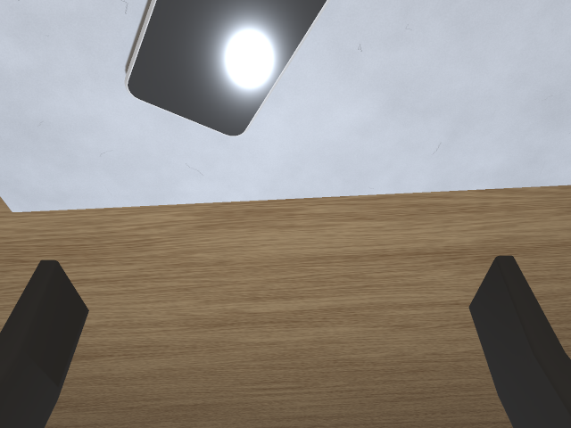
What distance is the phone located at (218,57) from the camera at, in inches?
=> 9.1
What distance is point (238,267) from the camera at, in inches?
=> 65.4
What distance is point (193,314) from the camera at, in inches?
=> 75.7
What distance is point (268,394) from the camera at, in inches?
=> 106.6
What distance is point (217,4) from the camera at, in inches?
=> 8.3
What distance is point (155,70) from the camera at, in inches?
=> 9.3
